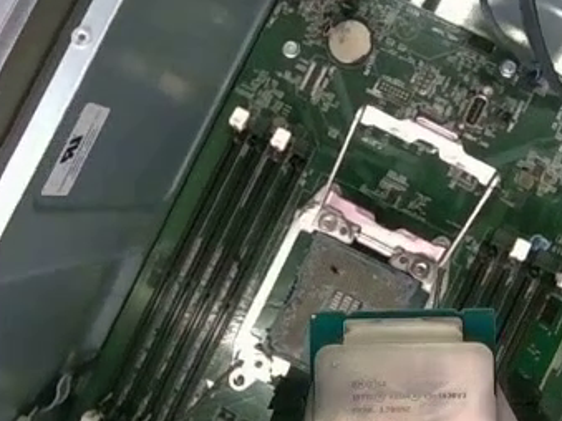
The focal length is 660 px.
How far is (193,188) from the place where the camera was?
312 mm

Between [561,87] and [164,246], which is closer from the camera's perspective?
[561,87]

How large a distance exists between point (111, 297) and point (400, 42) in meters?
0.17

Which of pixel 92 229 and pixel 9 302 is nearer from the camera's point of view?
pixel 9 302

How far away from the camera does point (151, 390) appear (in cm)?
31.4

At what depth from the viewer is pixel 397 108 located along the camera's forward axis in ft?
0.97

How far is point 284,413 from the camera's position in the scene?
13.7cm

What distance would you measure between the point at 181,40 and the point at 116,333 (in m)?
0.15

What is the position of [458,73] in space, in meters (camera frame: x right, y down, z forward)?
(0.082, -0.063, 0.293)

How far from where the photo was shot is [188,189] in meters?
0.31

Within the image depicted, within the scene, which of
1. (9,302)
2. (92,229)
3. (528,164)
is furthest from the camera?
(528,164)

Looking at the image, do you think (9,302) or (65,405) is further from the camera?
(65,405)

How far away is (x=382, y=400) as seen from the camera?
15.6 centimetres

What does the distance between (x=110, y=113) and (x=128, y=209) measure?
0.217 ft

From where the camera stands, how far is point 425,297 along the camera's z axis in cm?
29.5

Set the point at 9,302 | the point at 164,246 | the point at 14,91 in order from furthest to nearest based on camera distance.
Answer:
the point at 164,246
the point at 9,302
the point at 14,91

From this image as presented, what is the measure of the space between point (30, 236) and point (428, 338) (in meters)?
0.12

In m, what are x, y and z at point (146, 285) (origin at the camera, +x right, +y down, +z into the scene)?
(-0.060, 0.034, 0.315)

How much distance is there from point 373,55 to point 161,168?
10.8 centimetres

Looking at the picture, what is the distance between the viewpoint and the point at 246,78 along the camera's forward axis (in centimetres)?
30.8

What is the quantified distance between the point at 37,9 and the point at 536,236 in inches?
8.63

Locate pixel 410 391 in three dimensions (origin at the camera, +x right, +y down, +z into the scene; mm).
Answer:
(30, 42, 155)

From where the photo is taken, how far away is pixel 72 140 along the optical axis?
198mm
